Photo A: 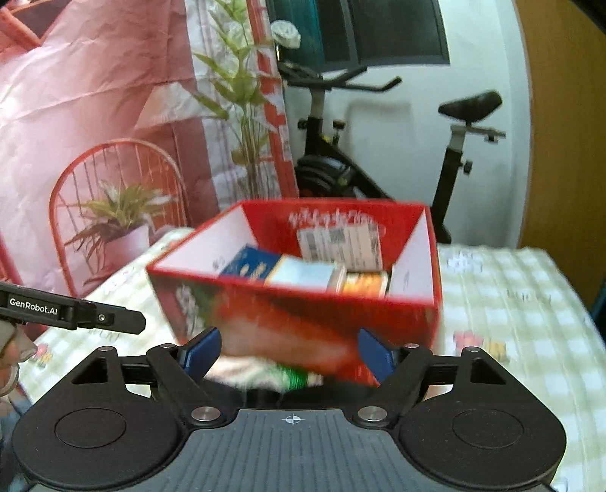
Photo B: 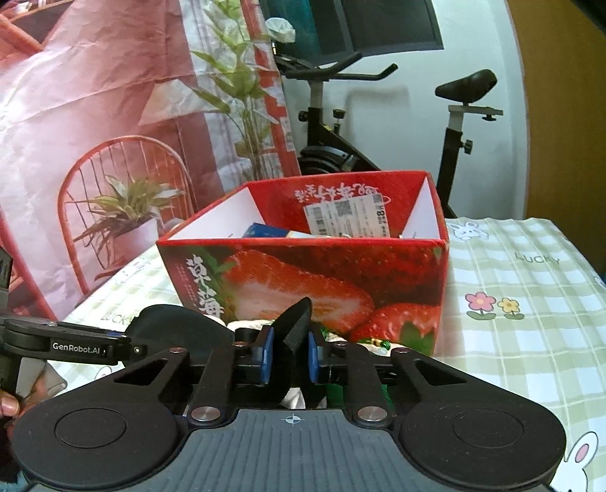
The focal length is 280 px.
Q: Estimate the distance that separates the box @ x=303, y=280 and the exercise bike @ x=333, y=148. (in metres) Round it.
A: 1.03m
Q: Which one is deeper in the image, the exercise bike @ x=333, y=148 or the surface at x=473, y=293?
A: The exercise bike @ x=333, y=148
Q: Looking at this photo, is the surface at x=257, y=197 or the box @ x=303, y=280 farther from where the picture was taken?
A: The surface at x=257, y=197
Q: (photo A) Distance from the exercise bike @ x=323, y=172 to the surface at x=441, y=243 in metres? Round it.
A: 0.57m
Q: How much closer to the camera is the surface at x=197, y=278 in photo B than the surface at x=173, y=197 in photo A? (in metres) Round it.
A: 0.45m
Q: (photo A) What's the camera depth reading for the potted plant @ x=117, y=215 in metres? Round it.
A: 0.64m
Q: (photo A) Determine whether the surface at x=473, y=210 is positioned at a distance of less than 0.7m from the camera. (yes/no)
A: No
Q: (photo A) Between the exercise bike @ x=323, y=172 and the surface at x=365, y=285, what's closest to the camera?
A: The surface at x=365, y=285
